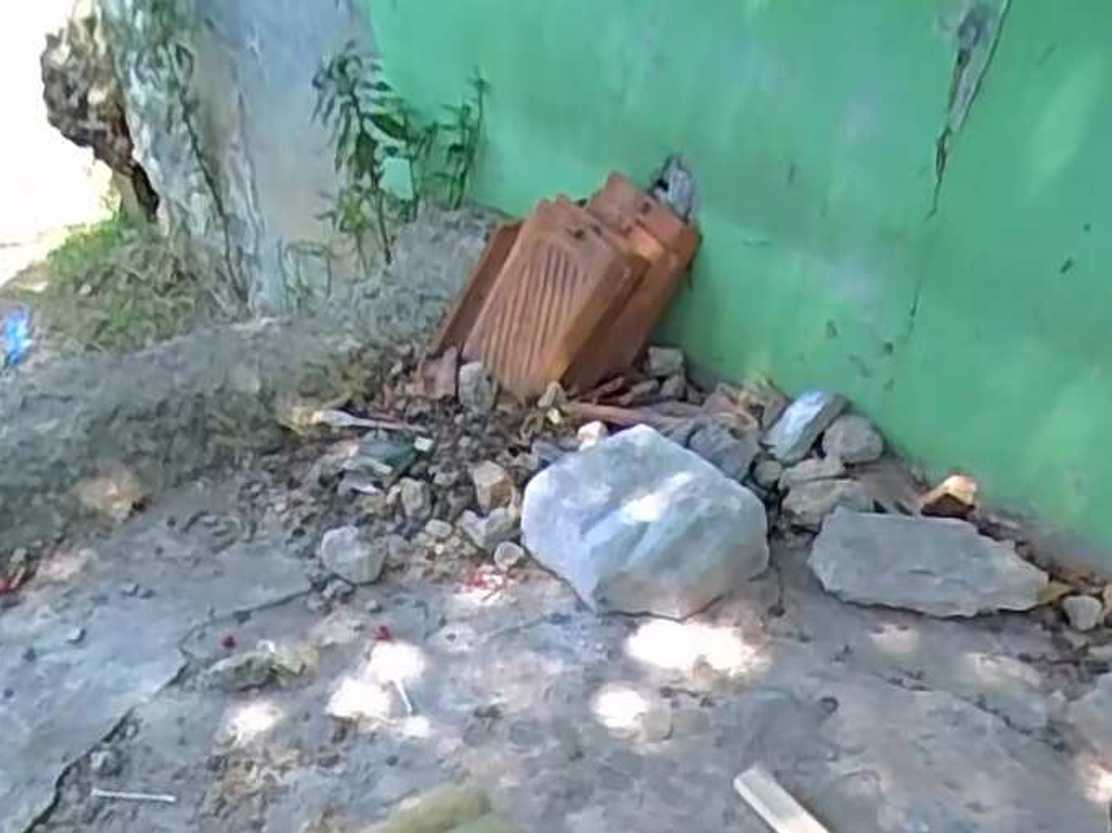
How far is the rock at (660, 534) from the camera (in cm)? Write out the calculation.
Endpoints: (520, 525), (769, 525)
Actual span ≈ 28.0 cm
Span in pixels = 769 − 520 = 249 px
Focal length ≈ 1050 px
Distance = focal length × actual span / span in pixels = 1050 × 28.0 / 249 = 118.1 cm
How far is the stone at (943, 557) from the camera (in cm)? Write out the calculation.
Endpoints: (811, 545), (1048, 586)
Actual span ≈ 26.5 cm
Span in pixels = √((1048 − 811)² + (586 − 545)²) = 241 px
Distance = focal length × actual span / span in pixels = 1050 × 26.5 / 241 = 115.5 cm
